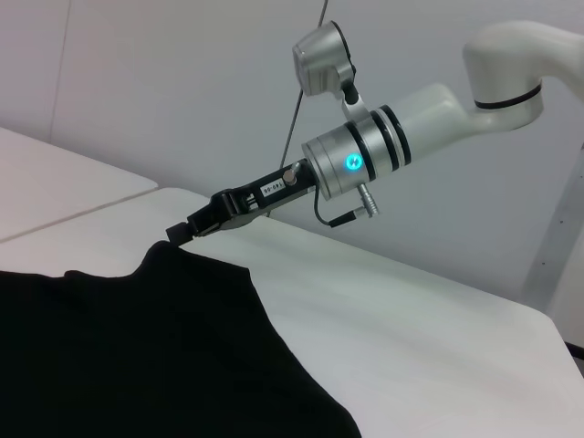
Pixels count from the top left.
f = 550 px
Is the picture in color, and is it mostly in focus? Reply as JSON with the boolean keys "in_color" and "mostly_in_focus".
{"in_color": true, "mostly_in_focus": true}

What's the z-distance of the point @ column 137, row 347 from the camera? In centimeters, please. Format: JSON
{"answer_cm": 40.7}

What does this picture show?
A white and silver robot arm with a black gripper reaches over a white table and holds up part of a black cloth, with a grey wall behind.

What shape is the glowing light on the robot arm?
Round, like a ring

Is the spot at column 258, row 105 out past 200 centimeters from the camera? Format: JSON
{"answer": false}

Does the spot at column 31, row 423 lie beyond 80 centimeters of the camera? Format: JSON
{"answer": false}

